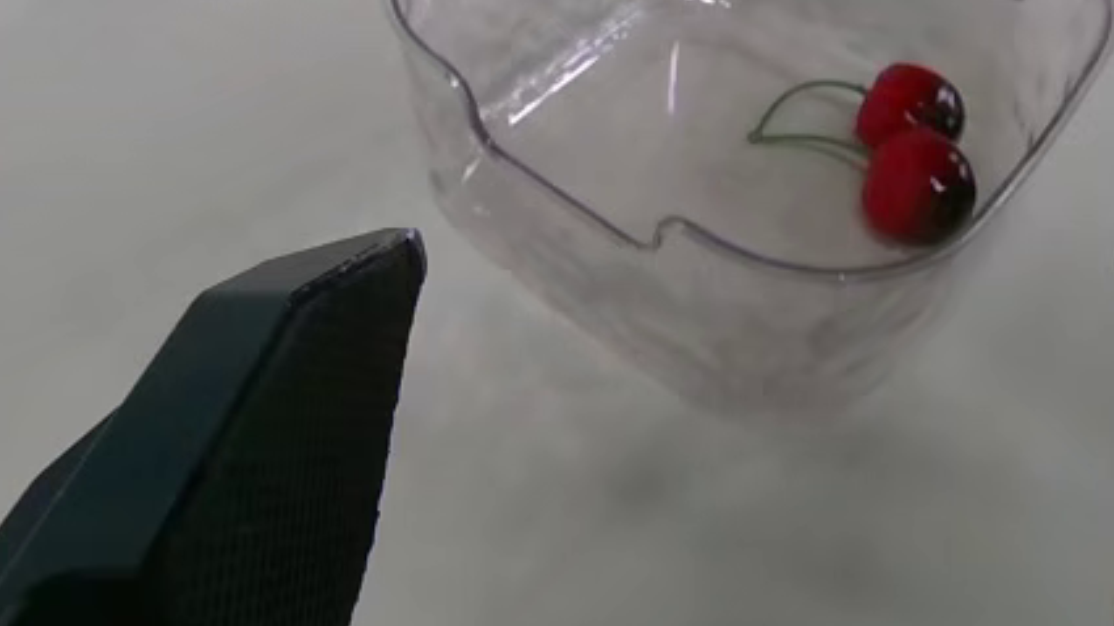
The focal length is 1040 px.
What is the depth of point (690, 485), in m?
0.240
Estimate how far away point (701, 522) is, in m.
0.235
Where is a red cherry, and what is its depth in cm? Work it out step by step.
Location: (921, 184)
Endpoints: (868, 218), (965, 160)
Size in pixels = √((965 − 868)² + (218 − 160)²) = 113 px
Actual size ≈ 3.0 cm
Depth = focal length × actual size / size in pixels = 1040 × 3.0 / 113 = 27.6 cm
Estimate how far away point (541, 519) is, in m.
0.232
